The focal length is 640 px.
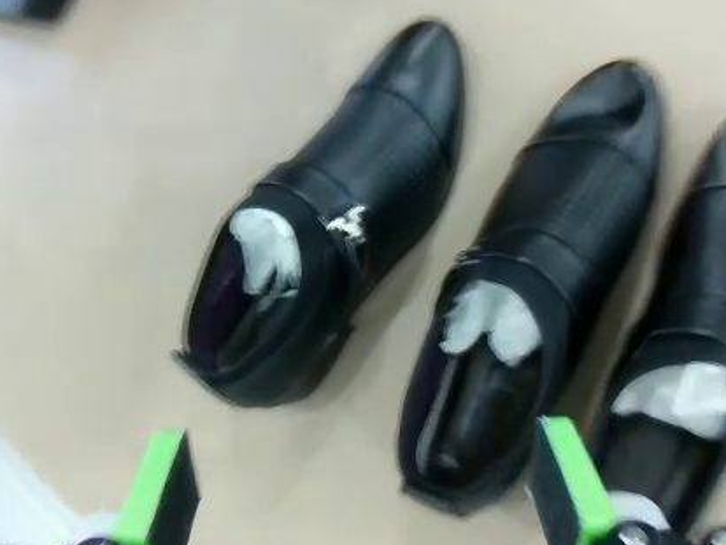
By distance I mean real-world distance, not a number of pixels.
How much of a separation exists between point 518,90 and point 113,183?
0.347 meters

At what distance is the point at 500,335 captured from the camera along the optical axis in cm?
28.0

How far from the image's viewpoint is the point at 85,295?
0.514m

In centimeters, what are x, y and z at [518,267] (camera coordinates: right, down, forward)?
(7.1, -0.2, 28.7)

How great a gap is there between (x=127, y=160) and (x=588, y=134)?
38.1 centimetres

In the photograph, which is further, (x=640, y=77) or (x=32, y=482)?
(x=32, y=482)

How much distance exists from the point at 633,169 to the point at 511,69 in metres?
0.123

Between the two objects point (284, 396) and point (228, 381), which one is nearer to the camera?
point (228, 381)

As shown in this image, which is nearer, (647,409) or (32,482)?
(647,409)

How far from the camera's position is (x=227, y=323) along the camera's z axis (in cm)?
34.3

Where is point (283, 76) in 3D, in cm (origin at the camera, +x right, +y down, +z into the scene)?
(-6.1, -15.1, 47.3)

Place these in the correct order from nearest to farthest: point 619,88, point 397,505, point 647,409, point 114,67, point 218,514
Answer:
point 647,409, point 619,88, point 397,505, point 218,514, point 114,67

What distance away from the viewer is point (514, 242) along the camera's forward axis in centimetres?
29.8

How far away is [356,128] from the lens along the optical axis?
1.225ft

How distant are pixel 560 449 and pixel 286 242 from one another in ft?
0.778

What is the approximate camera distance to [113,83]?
0.552 meters

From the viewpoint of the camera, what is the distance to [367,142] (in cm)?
36.6

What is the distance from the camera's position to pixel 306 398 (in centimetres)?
40.9

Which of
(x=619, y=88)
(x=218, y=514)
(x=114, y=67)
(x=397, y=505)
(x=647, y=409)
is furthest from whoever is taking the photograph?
(x=114, y=67)

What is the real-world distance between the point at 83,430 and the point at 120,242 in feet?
0.530

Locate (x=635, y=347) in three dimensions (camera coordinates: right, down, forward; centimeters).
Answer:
(12.5, 3.5, 27.4)

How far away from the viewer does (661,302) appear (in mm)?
280

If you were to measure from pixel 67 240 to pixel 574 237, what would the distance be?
1.444 ft
